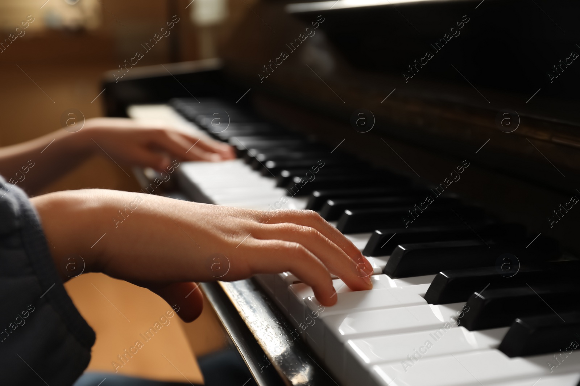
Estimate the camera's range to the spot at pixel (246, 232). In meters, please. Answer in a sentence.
Looking through the camera, the spot at pixel (246, 232) is about 0.349 m away.
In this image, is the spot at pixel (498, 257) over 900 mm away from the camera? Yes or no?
no
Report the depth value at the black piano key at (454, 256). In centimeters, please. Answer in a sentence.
Seen from the camera, the black piano key at (454, 256) lies at a depth of 35.9 cm.
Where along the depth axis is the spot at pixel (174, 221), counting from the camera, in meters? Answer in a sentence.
Along the camera's viewing axis, the spot at pixel (174, 221) is 0.349 m out.
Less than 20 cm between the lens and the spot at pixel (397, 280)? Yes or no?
no
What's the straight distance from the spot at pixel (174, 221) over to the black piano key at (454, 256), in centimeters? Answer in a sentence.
The distance from the spot at pixel (174, 221) to the black piano key at (454, 256) is 13.5 cm.
